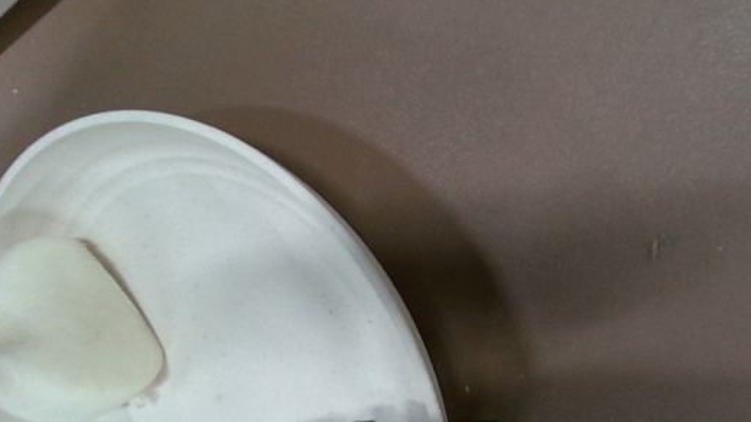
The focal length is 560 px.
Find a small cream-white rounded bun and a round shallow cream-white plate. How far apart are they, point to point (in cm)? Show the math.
Small cream-white rounded bun: pixel (75, 347), depth ~ 18.9 cm
Round shallow cream-white plate: pixel (288, 334), depth ~ 17.7 cm
Offset in the image plane ~ 7.7 cm
Depth offset = 18.9 - 17.7 = 1.2 cm
Straight-line distance = sqrt(offset in the image plane**2 + depth offset**2) = sqrt(7.7**2 + 1.2**2) = 7.8 cm
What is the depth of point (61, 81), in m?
0.199
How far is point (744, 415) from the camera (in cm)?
13.6
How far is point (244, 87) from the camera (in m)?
0.171
